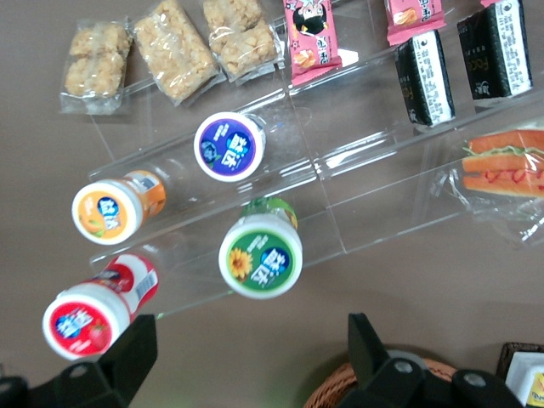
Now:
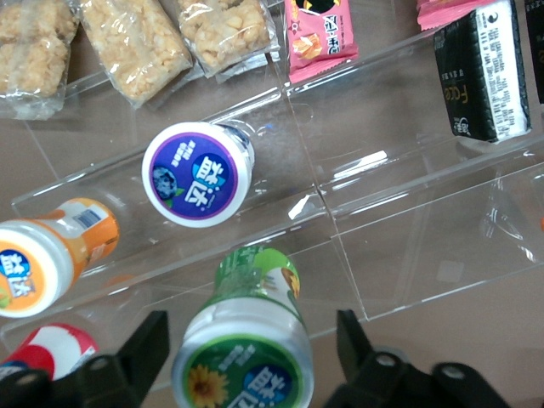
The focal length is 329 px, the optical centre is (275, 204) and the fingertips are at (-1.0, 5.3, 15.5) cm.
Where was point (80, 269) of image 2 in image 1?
[145, 216]
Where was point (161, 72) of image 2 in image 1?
[196, 78]
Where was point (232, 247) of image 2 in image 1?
[250, 200]
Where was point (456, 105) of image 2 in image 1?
[409, 101]
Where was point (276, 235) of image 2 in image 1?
[280, 190]
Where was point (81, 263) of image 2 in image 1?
[146, 211]
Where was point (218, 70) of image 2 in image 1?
[238, 77]
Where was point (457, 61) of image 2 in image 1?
[405, 70]
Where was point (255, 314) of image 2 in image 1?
[268, 220]
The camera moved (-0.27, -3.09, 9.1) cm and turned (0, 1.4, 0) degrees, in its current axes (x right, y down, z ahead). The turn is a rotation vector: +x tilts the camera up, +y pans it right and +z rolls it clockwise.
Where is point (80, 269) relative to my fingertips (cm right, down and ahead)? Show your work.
Match in image 1: (145, 216)
Lens distortion: small
With the camera's turn undone = (145, 216) rotated by (0, -1.4, 0) degrees = (136, 216)
Parallax in x = 136 - 80 = 56 px
Pixels from centre = 136 - 275 = -139 px
Depth = (focal length * move right - pixels from centre * move ahead) / parallax = (329 * (-0.27) - (-139) * 9.1) / 56 = (-88.83 - (-1264.9)) / 56 = 1176.07 / 56 = 21.0 cm
Right of the camera ≈ -12.7 cm
Down from the camera ≈ 4.2 cm
From the fingertips = (right, down, depth) - fingertips = (-12.7, 4.2, 21.0) - (-1.0, 5.3, 15.5) = (-11.7, -1.1, 5.5) cm
If I closed now, would that point be between the fingertips? no
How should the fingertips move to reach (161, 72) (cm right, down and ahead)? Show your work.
Match in image 1: (196, 78)
Lens distortion: small
With the camera's turn undone = (196, 78) rotated by (0, -1.4, 0) degrees = (187, 77)
Parallax in x = 187 - 161 = 26 px
Pixels from centre = 187 - 275 = -88 px
Depth = (focal length * move right - pixels from centre * move ahead) / parallax = (329 * (-0.27) - (-88) * 9.1) / 26 = (-88.83 - (-800.8)) / 26 = 711.97 / 26 = 27.4 cm
Right of the camera ≈ -9.6 cm
Down from the camera ≈ -11.1 cm
From the fingertips = (right, down, depth) - fingertips = (-9.6, -11.1, 27.4) - (-1.0, 5.3, 15.5) = (-8.6, -16.4, 11.9) cm
If I closed now, would that point be between the fingertips? no
